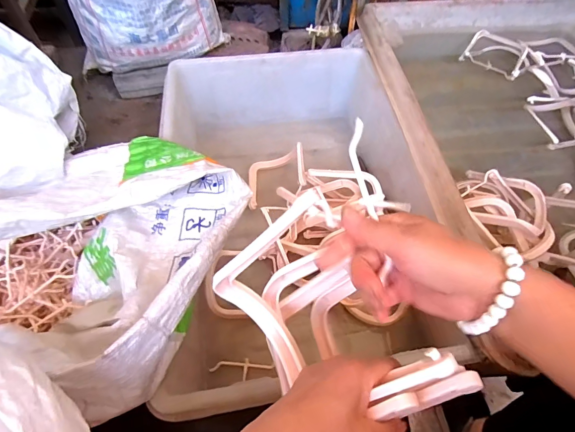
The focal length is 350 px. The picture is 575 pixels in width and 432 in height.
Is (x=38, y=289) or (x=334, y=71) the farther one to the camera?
(x=334, y=71)

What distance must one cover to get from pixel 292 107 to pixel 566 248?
80.1 centimetres

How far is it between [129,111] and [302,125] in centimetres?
56.2

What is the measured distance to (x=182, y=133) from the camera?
904mm

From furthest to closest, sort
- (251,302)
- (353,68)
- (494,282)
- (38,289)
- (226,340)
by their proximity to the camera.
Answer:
(353,68)
(226,340)
(38,289)
(251,302)
(494,282)

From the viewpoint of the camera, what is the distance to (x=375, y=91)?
0.923 meters

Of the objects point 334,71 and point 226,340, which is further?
point 334,71

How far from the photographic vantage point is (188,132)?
38.38 inches

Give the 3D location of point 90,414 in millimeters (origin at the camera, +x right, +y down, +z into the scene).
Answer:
(-285, 286, 507)

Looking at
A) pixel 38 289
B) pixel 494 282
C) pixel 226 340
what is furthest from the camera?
pixel 226 340

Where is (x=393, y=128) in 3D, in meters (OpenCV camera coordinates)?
(0.257, -0.211, 0.830)

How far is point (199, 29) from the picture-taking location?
3.422 feet

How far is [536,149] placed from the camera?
3.044 ft

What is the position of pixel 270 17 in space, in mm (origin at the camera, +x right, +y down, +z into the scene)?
(-58, -686, 1201)

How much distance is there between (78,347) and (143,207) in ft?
0.810

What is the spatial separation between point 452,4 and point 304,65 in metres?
0.524

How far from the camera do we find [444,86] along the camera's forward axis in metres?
1.091

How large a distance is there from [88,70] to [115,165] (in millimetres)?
638

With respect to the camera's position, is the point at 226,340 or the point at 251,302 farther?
the point at 226,340

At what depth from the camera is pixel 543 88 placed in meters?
1.032

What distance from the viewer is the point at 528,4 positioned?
3.575 feet

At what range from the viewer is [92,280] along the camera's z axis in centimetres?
62.7

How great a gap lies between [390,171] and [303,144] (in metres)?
0.324
